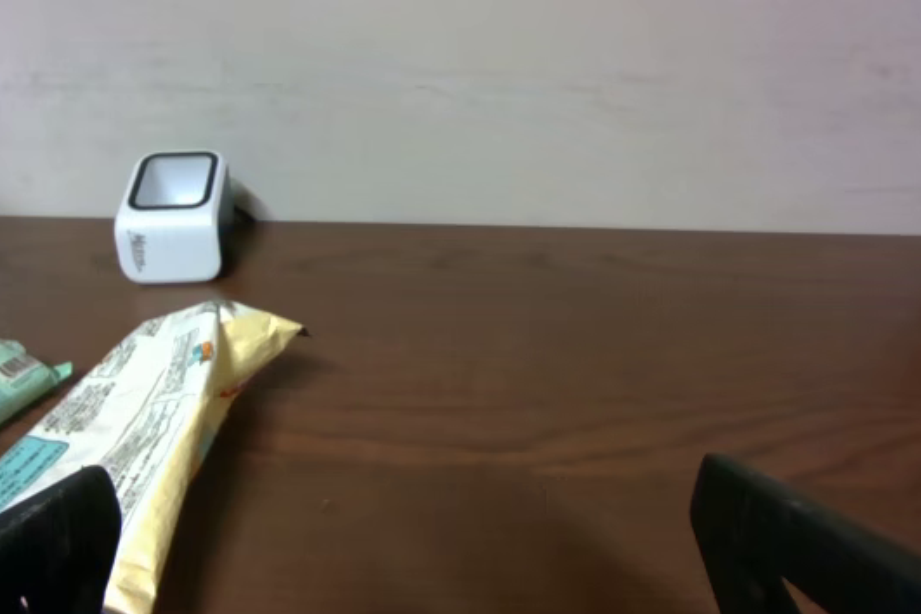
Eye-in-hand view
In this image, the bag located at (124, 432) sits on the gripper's left.
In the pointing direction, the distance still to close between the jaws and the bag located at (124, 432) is 0.149 m.
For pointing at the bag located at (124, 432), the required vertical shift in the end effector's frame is down.
